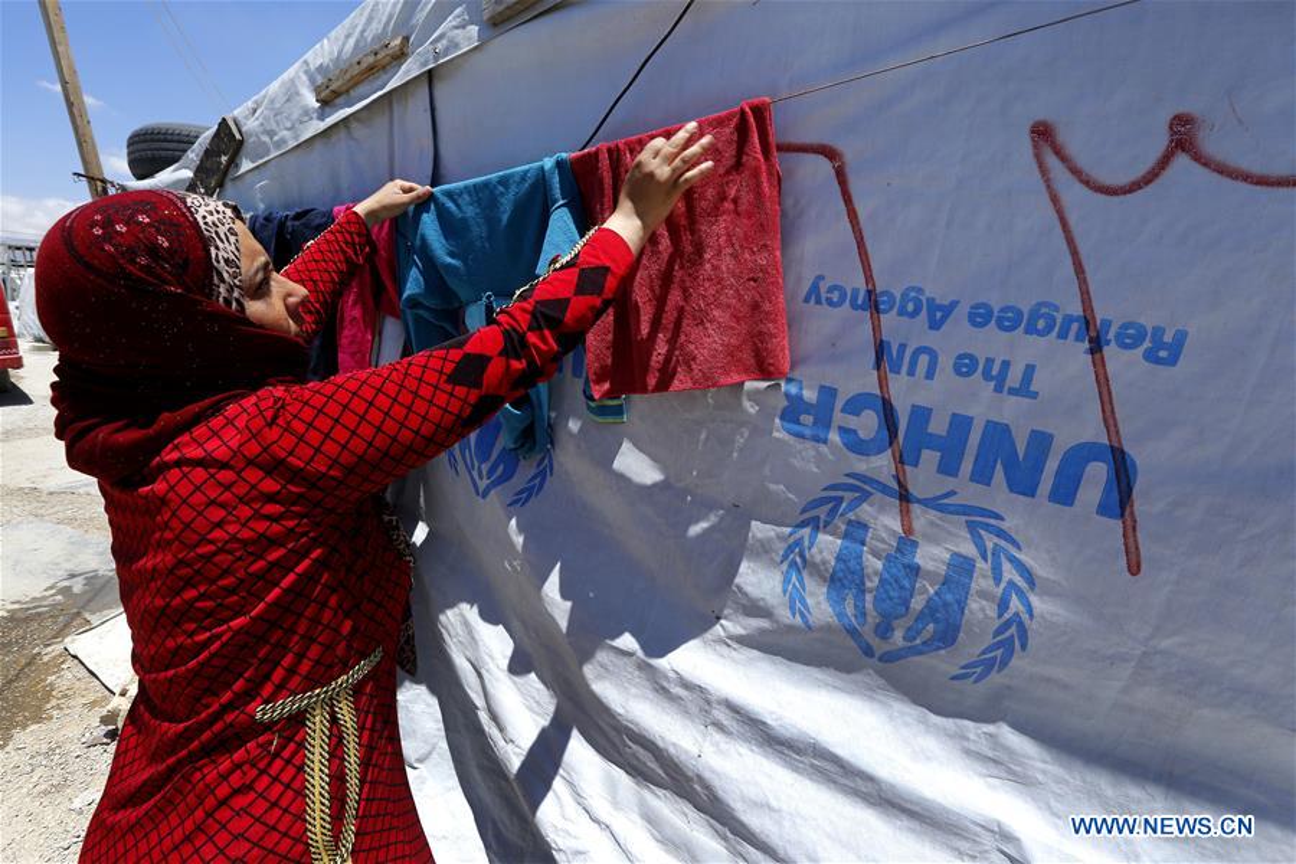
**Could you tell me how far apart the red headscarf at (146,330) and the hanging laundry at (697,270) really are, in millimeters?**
657 millimetres

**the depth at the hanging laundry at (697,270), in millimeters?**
1030 millimetres

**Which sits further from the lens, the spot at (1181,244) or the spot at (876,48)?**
the spot at (876,48)

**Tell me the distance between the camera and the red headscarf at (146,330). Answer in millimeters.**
802 millimetres

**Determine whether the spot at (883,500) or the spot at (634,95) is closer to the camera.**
the spot at (883,500)

